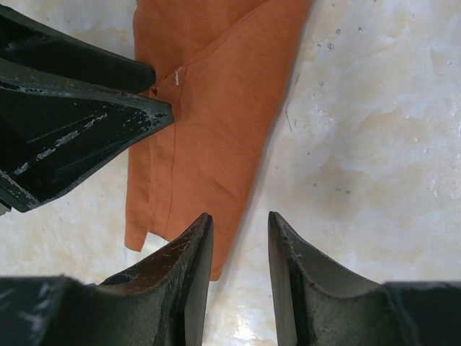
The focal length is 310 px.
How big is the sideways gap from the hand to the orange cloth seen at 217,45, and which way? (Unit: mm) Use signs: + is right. -13
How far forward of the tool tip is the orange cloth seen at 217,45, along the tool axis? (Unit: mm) 85
